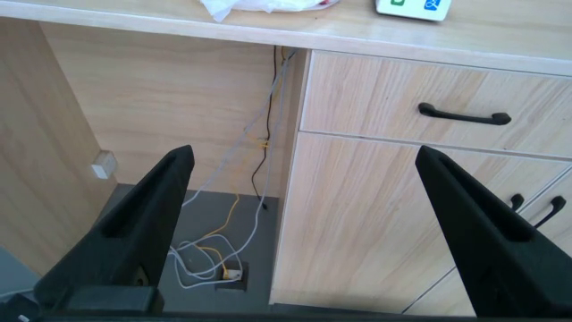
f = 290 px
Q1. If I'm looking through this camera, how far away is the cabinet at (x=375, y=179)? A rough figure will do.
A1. Its depth is about 20 inches.

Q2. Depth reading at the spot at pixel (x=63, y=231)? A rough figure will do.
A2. Maybe 42 inches.

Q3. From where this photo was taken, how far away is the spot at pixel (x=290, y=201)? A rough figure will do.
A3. I'd say 23 inches.

